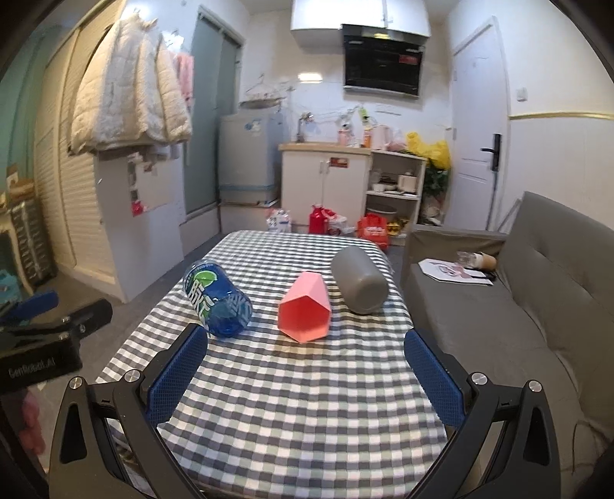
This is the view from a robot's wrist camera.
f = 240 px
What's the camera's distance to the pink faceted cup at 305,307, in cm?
approximately 26.8 cm
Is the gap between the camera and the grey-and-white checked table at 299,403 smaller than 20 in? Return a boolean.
true
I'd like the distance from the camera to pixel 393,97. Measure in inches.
approximately 69.7 in
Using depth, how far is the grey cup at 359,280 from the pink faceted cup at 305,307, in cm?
approximately 9.2 cm
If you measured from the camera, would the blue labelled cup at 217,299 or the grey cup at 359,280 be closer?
the blue labelled cup
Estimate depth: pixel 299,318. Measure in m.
approximately 0.274 m
